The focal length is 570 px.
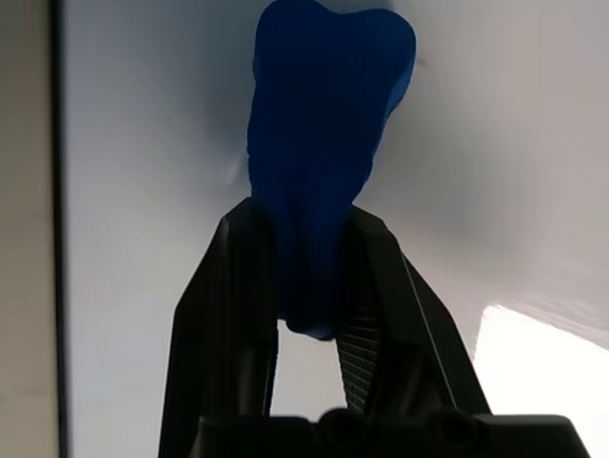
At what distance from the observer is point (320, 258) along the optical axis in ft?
0.384

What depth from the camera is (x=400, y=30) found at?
4.97 inches

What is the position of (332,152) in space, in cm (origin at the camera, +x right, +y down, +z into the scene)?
(0.6, -1.6, 11.9)

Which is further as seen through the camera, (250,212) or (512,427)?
(250,212)

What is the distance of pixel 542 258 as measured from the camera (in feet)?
0.559

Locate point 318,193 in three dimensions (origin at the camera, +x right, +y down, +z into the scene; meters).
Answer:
(0.003, -0.008, 0.119)

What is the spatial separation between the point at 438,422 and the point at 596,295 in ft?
0.427

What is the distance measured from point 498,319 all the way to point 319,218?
0.090m

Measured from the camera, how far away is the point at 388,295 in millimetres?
99

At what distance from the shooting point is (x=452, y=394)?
0.084 meters

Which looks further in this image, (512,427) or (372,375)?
(372,375)

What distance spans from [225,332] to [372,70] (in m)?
0.065

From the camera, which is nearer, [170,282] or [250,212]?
[250,212]

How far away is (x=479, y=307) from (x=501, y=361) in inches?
0.88

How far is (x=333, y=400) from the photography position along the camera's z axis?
0.197 metres

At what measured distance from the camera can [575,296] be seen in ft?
0.577

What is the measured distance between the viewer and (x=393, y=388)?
94mm
